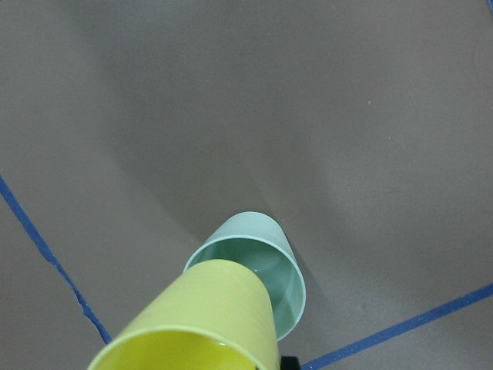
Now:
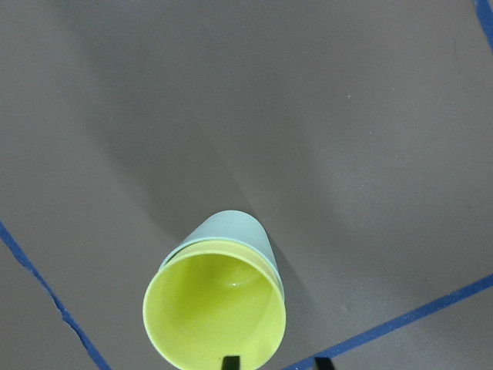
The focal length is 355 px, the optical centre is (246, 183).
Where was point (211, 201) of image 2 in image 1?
[232, 201]
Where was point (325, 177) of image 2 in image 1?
[343, 180]
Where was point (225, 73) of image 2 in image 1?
[248, 78]
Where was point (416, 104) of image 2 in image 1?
[433, 110]
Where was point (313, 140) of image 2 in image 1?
[333, 144]
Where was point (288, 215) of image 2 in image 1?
[306, 216]
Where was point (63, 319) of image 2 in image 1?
[84, 314]
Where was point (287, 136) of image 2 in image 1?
[307, 139]
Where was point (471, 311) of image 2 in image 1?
[485, 313]
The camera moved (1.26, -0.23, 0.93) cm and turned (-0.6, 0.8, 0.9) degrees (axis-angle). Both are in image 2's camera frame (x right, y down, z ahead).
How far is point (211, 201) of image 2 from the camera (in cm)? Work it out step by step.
Match in image 1: (232, 201)
Lens distortion: small
Corrected for the turn = (232, 201) rotated by (0.6, -0.8, -0.9) degrees = (227, 198)
Disparity in x = 227 - 211 = 16 px
Pixels from centre = 227 - 246 = -19 px
Depth = (focal length * move right - pixels from centre * move ahead) / disparity = (355 * 1.26 - (-19) * 0.93) / 16 = (447.3 - (-17.67)) / 16 = 464.97 / 16 = 29.1 cm
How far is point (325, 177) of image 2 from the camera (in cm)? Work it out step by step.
Match in image 1: (343, 180)
Lens distortion: small
Corrected for the turn = (343, 180) rotated by (0.6, -0.8, -0.9) degrees = (338, 175)
Disparity in x = 338 - 325 = 13 px
Pixels from centre = 338 - 246 = 92 px
Depth = (focal length * move right - pixels from centre * move ahead) / disparity = (355 * 1.26 - 92 * 0.93) / 13 = (447.3 - 85.56) / 13 = 361.74 / 13 = 27.8 cm
